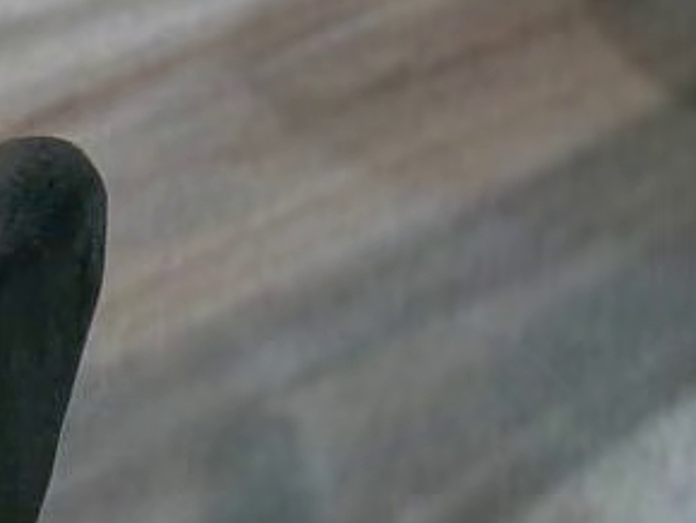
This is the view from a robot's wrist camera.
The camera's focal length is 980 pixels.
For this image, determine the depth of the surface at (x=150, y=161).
20.2 cm
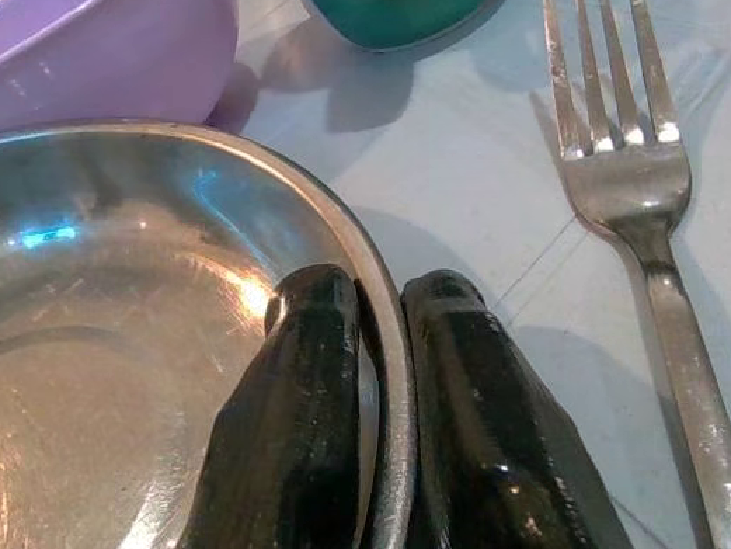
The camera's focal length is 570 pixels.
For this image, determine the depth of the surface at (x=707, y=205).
11.2 cm
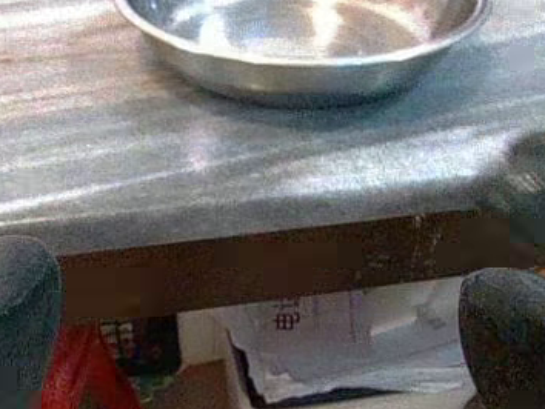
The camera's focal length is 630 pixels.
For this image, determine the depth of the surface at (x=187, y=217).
20.4 cm
